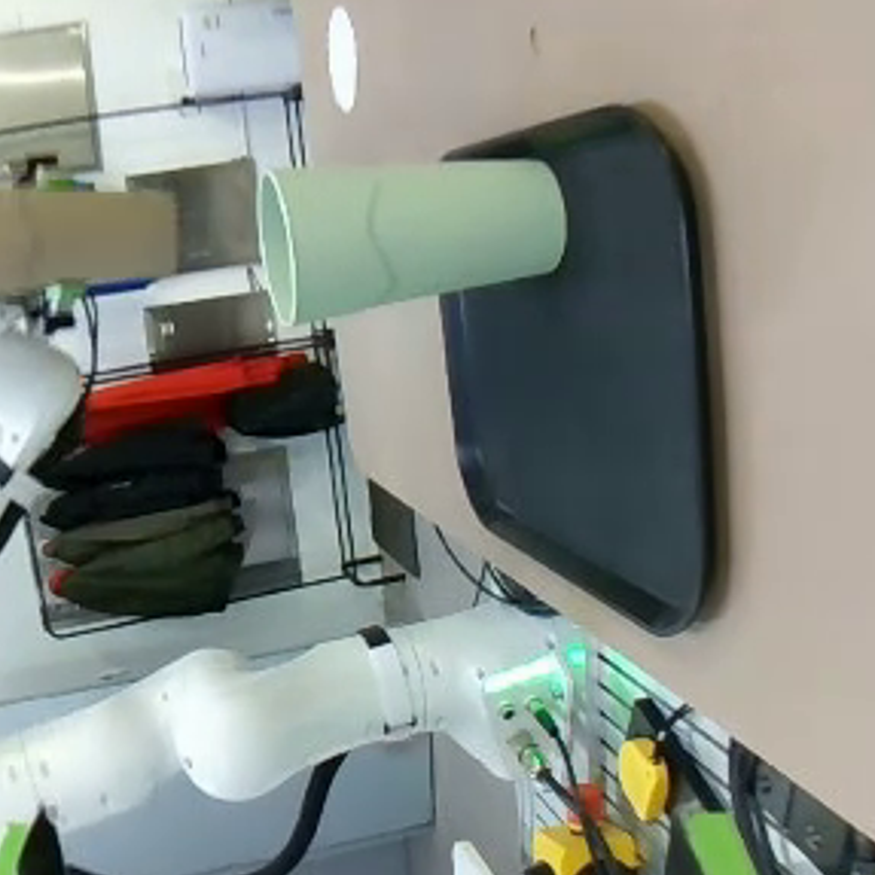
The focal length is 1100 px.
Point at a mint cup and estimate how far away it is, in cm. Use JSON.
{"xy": [361, 239], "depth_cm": 54.5}
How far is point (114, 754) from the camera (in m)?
1.003
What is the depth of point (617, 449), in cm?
57.6
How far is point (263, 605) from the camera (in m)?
4.515
